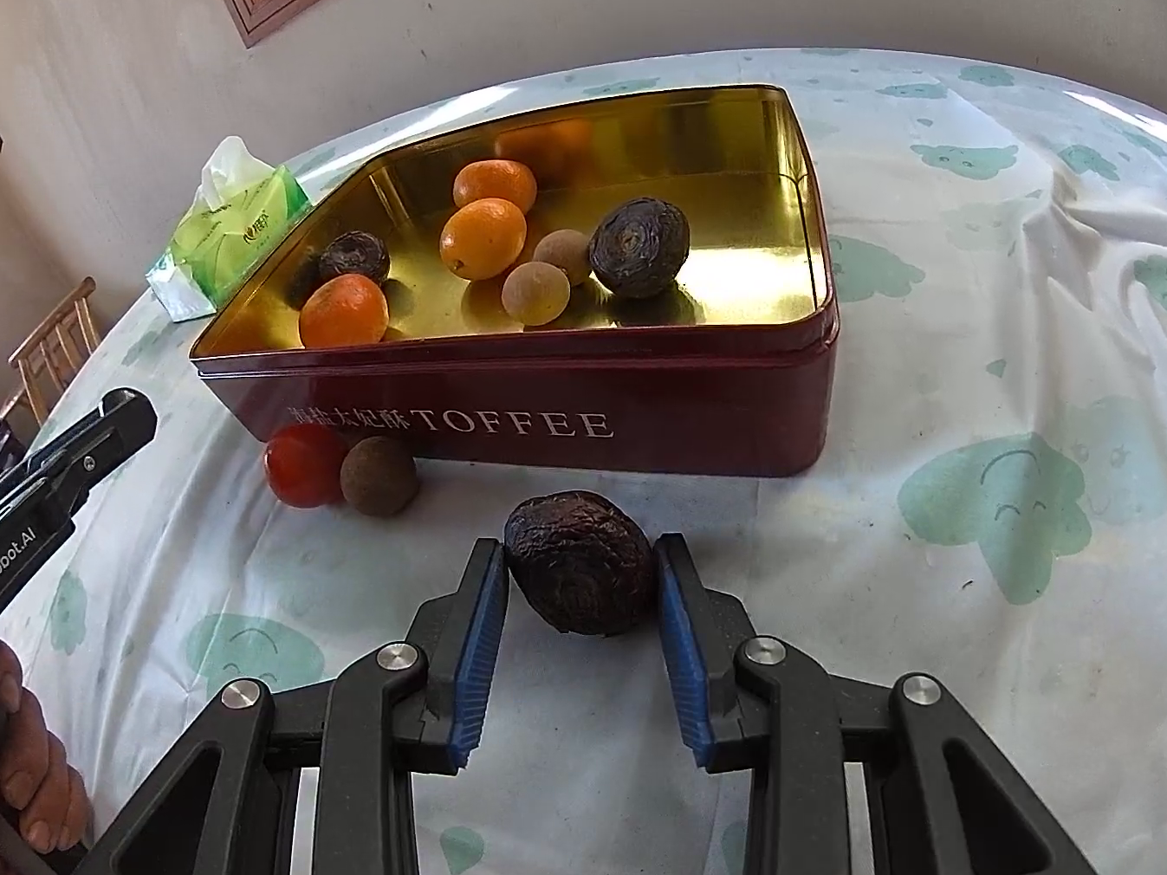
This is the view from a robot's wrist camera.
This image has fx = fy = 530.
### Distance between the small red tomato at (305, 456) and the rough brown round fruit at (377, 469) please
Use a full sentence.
The actual distance between the small red tomato at (305, 456) and the rough brown round fruit at (377, 469) is close to 31 mm.

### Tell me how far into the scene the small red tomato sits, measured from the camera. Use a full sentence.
The camera is separated from the small red tomato by 158 mm.

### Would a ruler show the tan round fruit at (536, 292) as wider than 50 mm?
no

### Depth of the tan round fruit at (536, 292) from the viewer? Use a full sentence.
The distance between the lens and the tan round fruit at (536, 292) is 187 mm.

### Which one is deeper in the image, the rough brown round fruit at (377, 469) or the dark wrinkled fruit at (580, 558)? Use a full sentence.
Checking the dark wrinkled fruit at (580, 558) against the rough brown round fruit at (377, 469), the farther from the camera turns out to be the rough brown round fruit.

